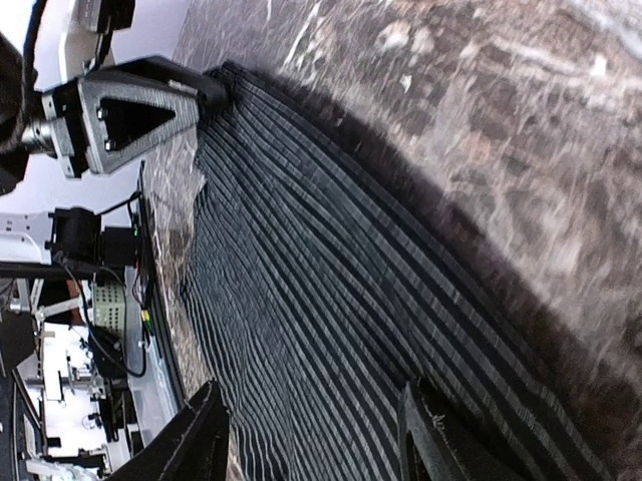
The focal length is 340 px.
Give the distance from the end effector fingertips to the flat cloth at (330, 301). (in inches)
1.6 inches
